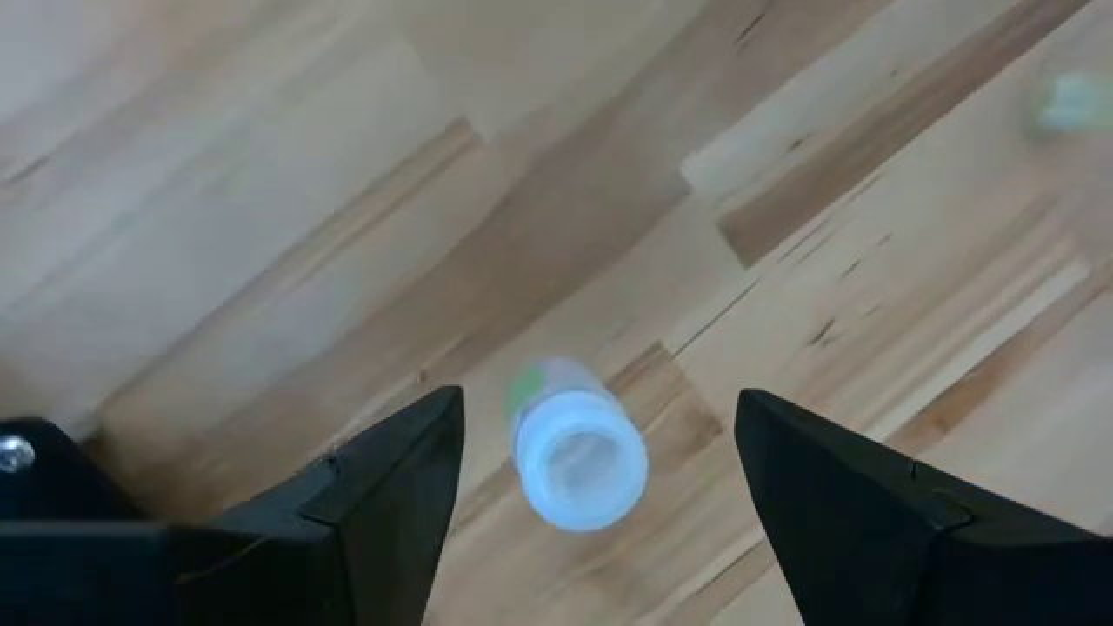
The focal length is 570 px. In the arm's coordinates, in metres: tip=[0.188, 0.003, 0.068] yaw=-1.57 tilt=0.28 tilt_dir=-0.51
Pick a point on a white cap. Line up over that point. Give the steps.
White cap: pixel (581, 458)
Going straight down, the gripper lands at: (556, 346)
Error right in the picture ≈ 0.000 m
Error up in the picture ≈ -0.020 m
Picture right, in the arm's axes = (cos(yaw), sin(yaw)) = (cos(-1.57), sin(-1.57)) = (0.001, -1.000)
Picture up, in the arm's axes = (-sin(yaw), cos(yaw)) = (1.000, 0.001)
Move = error right · picture right + error up · picture up = 0.000 · (0.001, -1.000) + (-0.020) · (1.000, 0.001) = (-0.020, 0.000) m
Goal = tip + move = (0.188, 0.003) + (-0.020, 0.000) = (0.168, 0.003) m
Length of the move = √((-0.020)² + 0.000²) = 0.02000 m
Lined up before the move (within 0.02 m)? 0.02000 ≥ 0.02, so no
